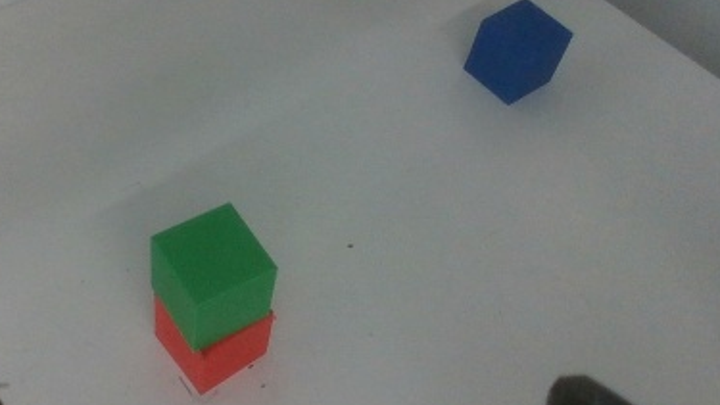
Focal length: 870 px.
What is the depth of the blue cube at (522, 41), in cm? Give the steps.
Real size ≈ 7.0 cm
Edge pixels: (486, 87), (546, 12)
Size in the image = √((546 − 486)² + (87 − 12)²) = 96 px
Depth = focal length × real size ÷ size in the image = 870 × 7.0 ÷ 96 = 63.4 cm
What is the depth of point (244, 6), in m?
0.753
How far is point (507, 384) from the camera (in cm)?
55.1
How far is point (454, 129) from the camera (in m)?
0.676
